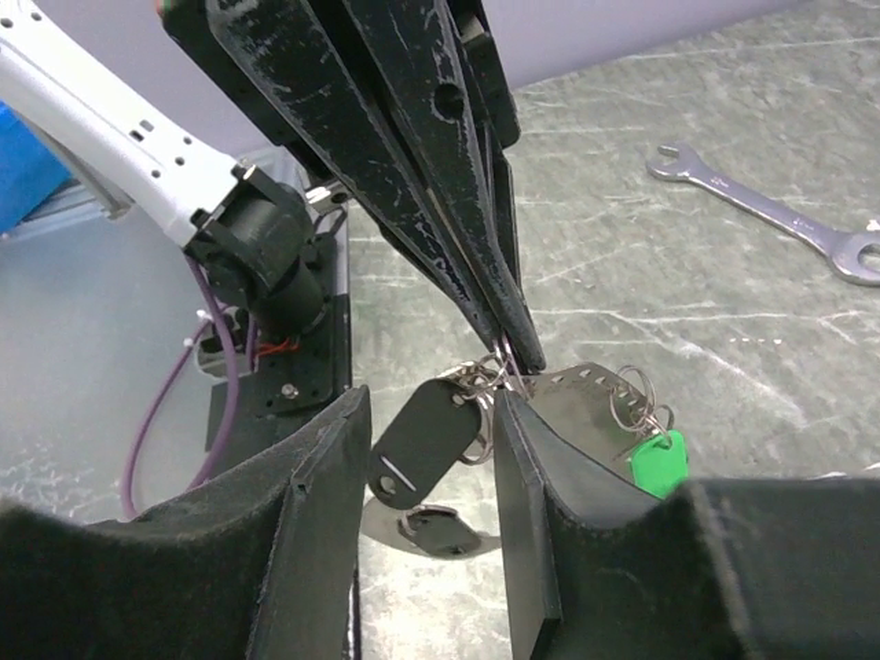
Input: A curtain drawn across the picture starting from the left side would cover which first, the wrench seen at (840, 246) or the black tag seen at (435, 426)?
Output: The black tag
Input: As the camera sees it, on which side, left or right, is the black tag seen at (435, 426) free to be touched without a sideways swipe also catching the wrench seen at (840, 246)?
Output: Left
Input: If two balls were rolled at equal speed straight from the camera, one to the wrench seen at (840, 246) and one to the black tag seen at (435, 426), which object would be hit first, the wrench seen at (840, 246) or the black tag seen at (435, 426)?
Output: The black tag
